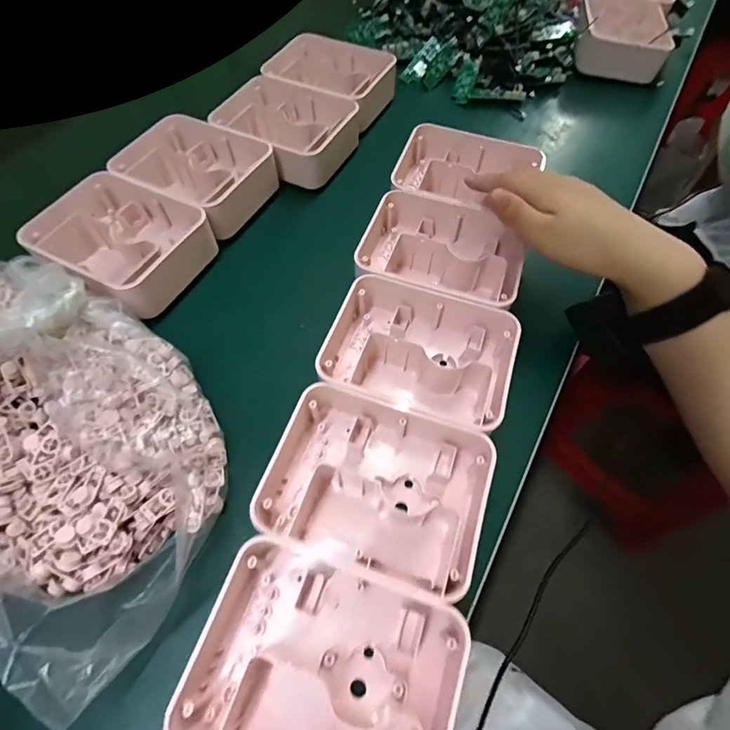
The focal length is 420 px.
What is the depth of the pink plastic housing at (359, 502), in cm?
26.8
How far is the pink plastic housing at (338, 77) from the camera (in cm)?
47.1
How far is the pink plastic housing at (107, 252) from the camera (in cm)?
35.7
